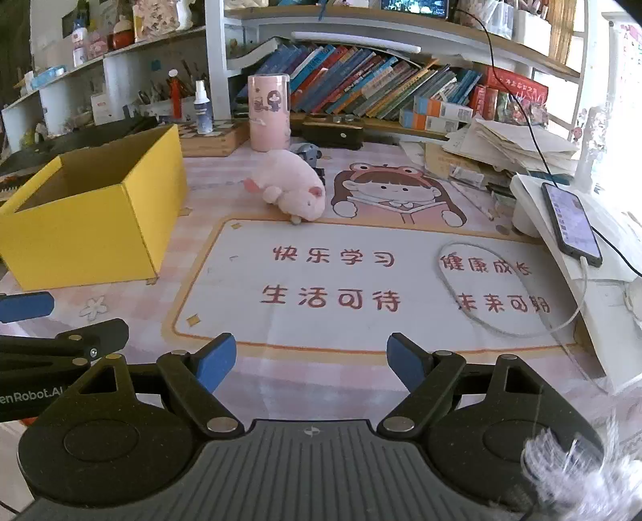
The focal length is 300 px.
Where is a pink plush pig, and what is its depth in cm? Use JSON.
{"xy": [287, 184], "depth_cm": 35.0}
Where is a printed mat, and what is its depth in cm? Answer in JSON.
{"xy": [361, 281], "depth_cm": 30.6}
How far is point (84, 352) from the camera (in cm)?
10.3
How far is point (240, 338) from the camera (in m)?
0.251
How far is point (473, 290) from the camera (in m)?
0.294
